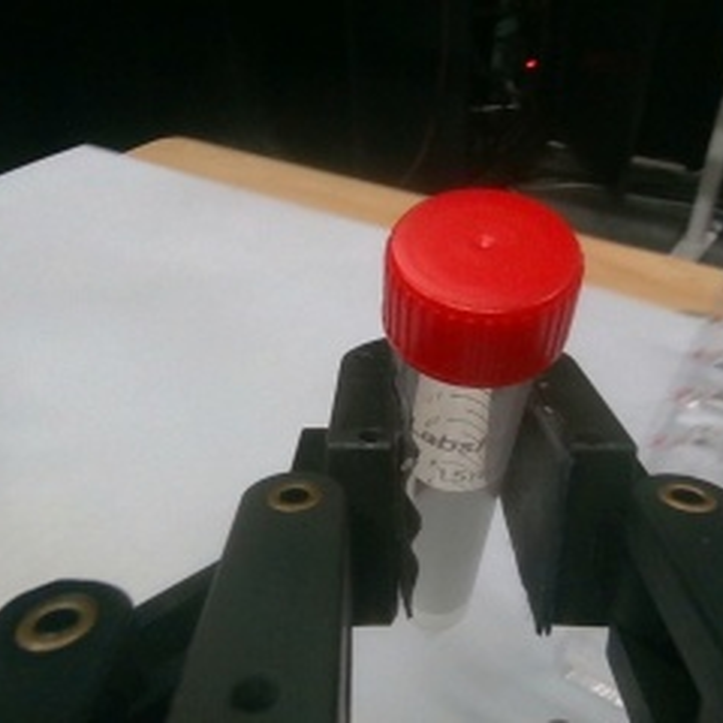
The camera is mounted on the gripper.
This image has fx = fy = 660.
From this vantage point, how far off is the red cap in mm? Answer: 56
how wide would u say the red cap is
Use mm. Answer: 17
